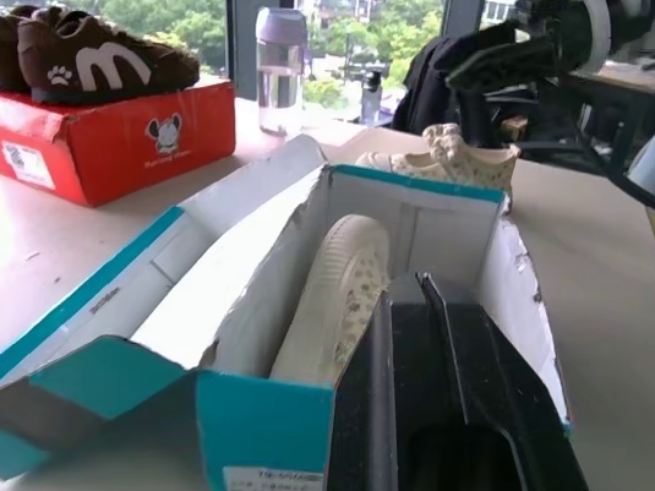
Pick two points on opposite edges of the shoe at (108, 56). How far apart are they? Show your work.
True span ≈ 6.1 cm
Endpoints: (108, 26), (108, 101)
Span in pixels = 101 − 26 = 75 px
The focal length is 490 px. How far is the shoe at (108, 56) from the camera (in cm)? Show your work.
Distance = focal length × true span ÷ span in pixels = 490 × 6.1 ÷ 75 = 39.9 cm
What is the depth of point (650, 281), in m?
0.434
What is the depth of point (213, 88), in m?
0.504
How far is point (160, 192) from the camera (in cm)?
46.6
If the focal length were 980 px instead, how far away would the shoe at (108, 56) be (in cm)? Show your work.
Distance = focal length × true span ÷ span in pixels = 980 × 6.1 ÷ 75 = 79.7 cm
